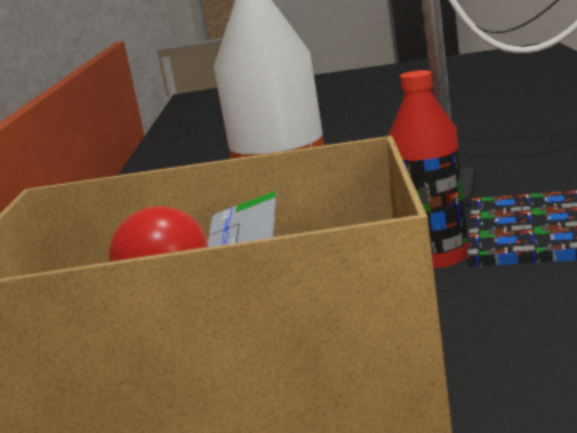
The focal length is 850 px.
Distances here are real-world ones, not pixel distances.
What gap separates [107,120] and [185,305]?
125.2 centimetres

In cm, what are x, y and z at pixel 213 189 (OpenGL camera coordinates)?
(-6.1, 2.2, -71.0)

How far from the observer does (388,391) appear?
54.9cm

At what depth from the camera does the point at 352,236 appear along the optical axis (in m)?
0.514

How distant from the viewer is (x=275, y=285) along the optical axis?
0.525 m

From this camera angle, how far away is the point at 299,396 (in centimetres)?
55.0

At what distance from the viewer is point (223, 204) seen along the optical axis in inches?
28.13

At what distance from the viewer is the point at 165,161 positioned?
55.82 inches

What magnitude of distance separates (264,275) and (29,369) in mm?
154

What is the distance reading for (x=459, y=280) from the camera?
812 mm

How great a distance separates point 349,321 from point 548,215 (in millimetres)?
443

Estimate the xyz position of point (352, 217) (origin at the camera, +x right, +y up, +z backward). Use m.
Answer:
(0.054, -0.001, -0.718)

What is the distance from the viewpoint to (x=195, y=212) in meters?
0.717

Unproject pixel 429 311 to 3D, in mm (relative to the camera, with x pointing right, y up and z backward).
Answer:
(88, -60, -530)

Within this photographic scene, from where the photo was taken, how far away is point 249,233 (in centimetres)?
61.9
